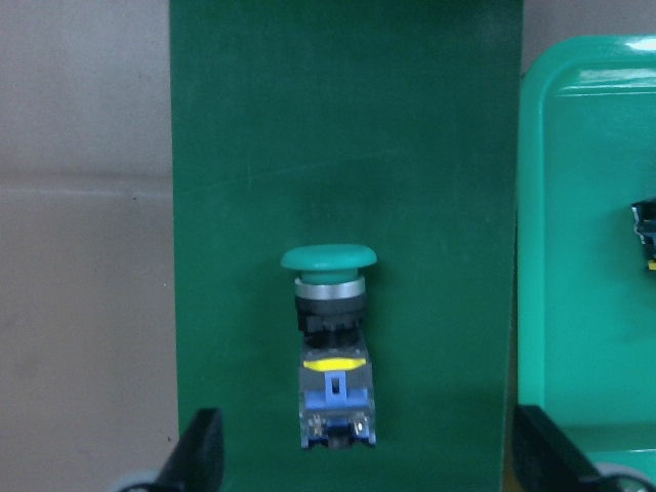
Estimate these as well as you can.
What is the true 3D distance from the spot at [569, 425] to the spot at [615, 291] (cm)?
9 cm.
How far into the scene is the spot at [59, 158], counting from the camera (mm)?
271 mm.
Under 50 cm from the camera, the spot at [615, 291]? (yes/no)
Yes.
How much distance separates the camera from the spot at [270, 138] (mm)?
201 mm.
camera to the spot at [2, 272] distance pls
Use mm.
277 mm.
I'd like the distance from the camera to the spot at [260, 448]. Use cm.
21 cm.
